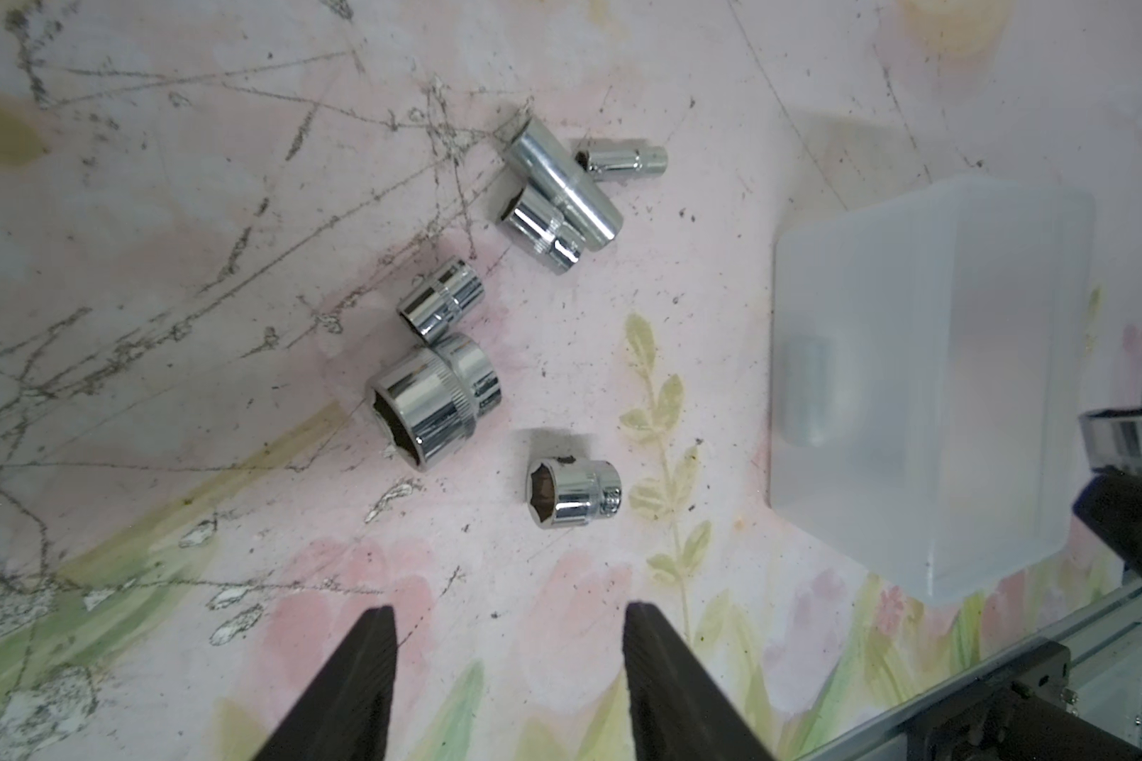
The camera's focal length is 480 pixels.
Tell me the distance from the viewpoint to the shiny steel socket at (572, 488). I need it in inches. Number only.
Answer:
6.5
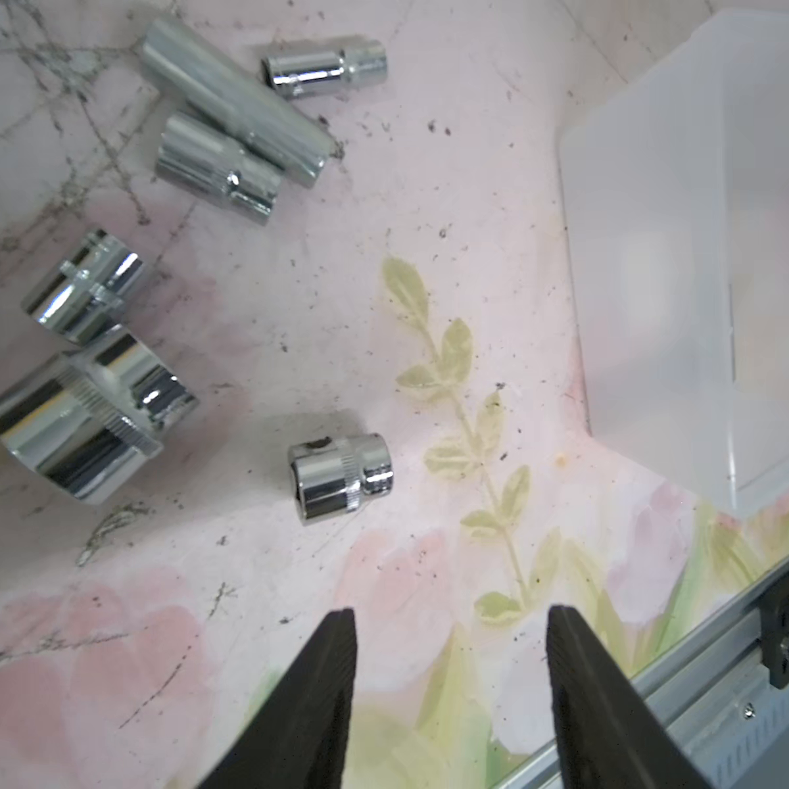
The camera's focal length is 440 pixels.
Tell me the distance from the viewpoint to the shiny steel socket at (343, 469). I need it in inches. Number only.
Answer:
5.3
